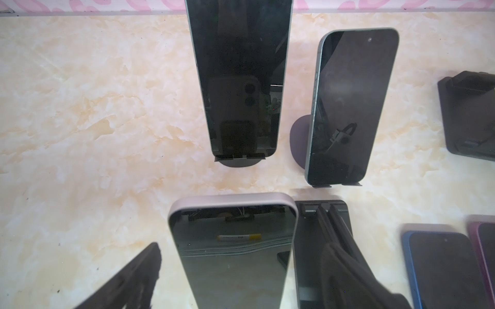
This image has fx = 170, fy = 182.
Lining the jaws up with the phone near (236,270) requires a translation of 0.2 centimetres left and 3.0 centimetres down.
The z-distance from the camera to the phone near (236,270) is 11.6 centimetres.
